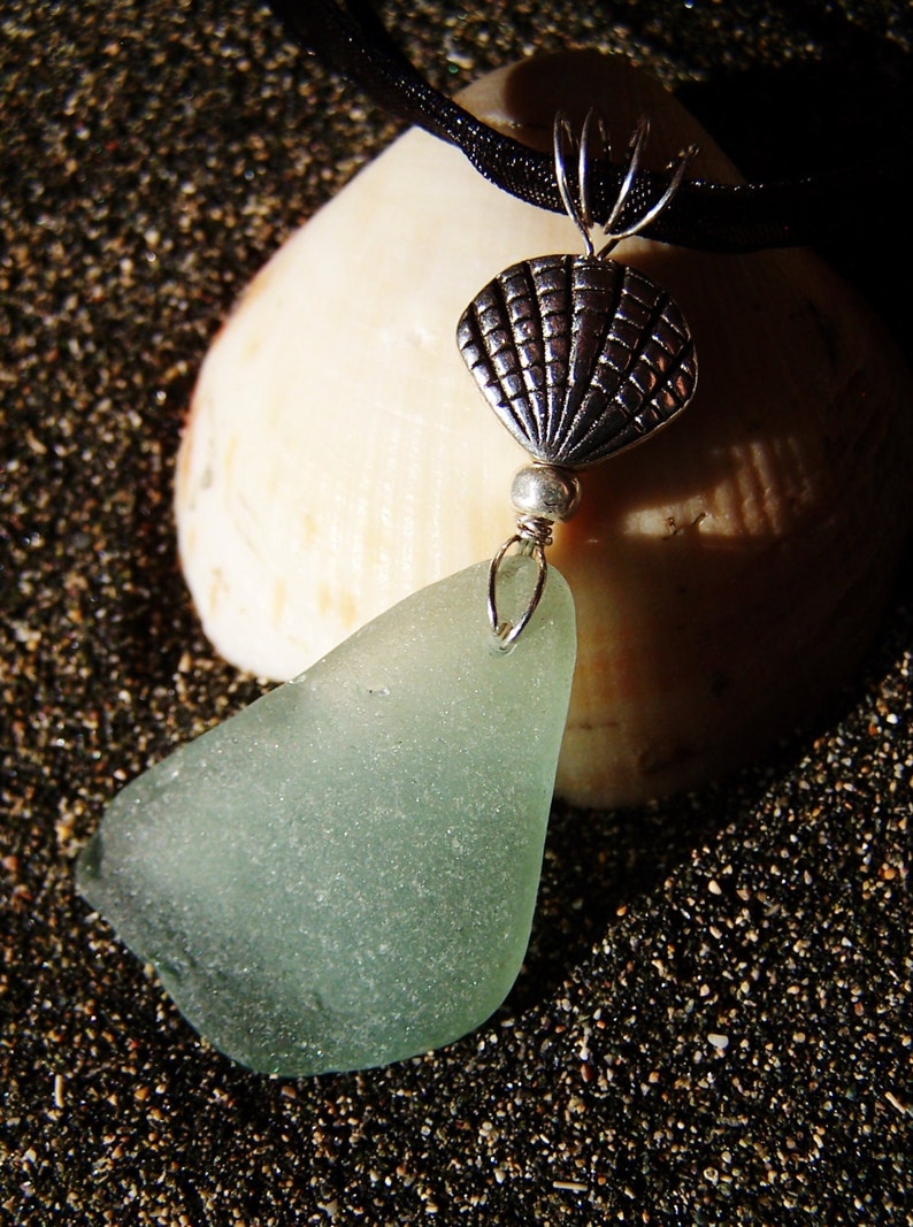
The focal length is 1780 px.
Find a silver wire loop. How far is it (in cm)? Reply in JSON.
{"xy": [584, 178], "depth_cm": 11.1}
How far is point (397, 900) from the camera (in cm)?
11.1
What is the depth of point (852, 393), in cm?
12.3
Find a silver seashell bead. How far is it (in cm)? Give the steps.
Pixel: (577, 355)
Edges: (461, 316), (692, 392)
Span in pixels = √((692 − 461)² + (392 − 316)²) = 243 px
Actual span ≈ 1.5 cm
Depth = focal length × actual span / span in pixels = 1780 × 1.5 / 243 = 11.0 cm
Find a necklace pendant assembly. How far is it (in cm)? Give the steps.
Pixel: (401, 737)
Edges: (232, 1055), (637, 274)
Span in pixels = √((637 − 232)² + (1055 − 274)²) = 880 px
Actual span ≈ 5.5 cm
Depth = focal length × actual span / span in pixels = 1780 × 5.5 / 880 = 11.1 cm
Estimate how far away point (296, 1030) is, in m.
0.113
